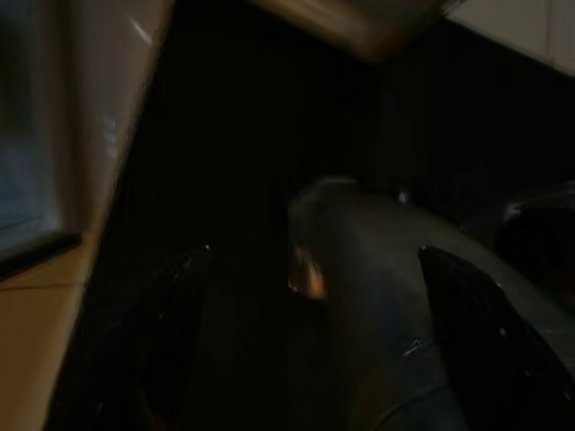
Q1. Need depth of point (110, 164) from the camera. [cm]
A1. 57.9 centimeters from the camera.

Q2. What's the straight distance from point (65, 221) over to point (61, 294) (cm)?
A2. My estimate is 12.1 centimeters.

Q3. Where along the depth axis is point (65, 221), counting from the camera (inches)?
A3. Estimated at 22.1 inches.

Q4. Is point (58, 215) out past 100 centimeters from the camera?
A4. no

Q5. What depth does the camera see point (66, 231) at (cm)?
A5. Depth: 56.3 centimeters.

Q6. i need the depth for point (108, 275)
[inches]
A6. 23.5 inches.

